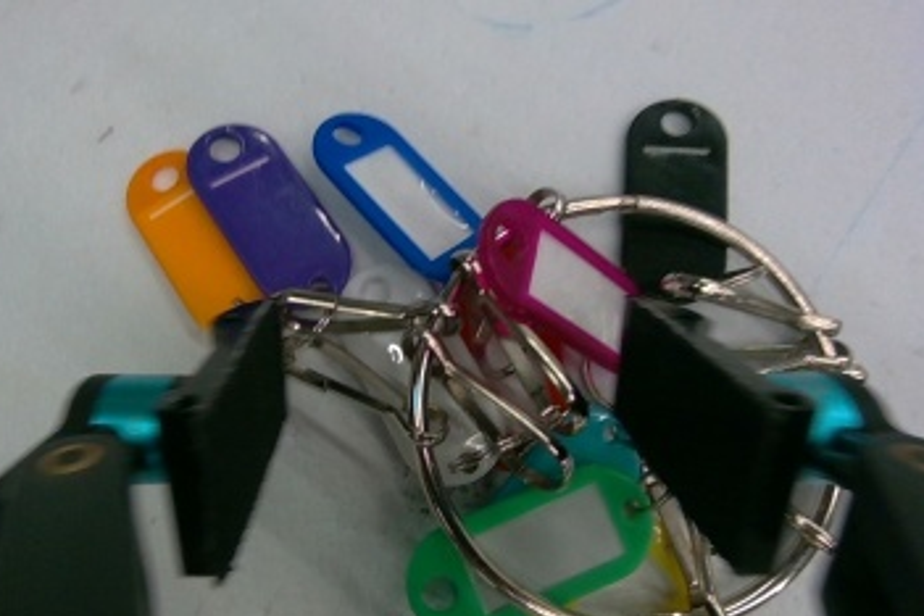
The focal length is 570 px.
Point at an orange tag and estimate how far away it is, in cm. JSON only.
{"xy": [177, 251], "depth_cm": 12.3}
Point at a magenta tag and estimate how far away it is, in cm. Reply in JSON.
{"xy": [551, 280], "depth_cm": 10.6}
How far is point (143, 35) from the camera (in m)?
0.14
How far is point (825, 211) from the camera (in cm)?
12.8
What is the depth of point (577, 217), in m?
0.13
